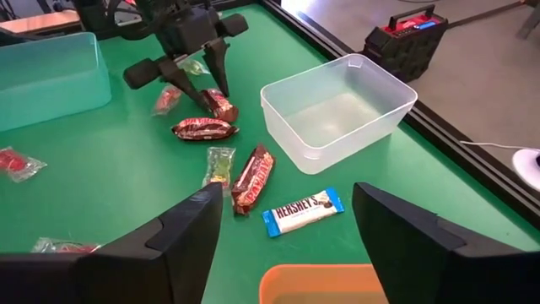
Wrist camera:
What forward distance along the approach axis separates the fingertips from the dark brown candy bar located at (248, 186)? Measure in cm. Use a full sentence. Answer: Ignoring sideways offset, the dark brown candy bar located at (248, 186) is ahead of the fingertips along the approach axis by 18.6 centimeters.
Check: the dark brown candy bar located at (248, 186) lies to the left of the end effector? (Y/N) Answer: Y
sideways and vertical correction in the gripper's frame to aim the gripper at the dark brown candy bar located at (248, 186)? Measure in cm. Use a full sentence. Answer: The gripper should go 3.4 centimeters to the left and 9.3 centimeters down.
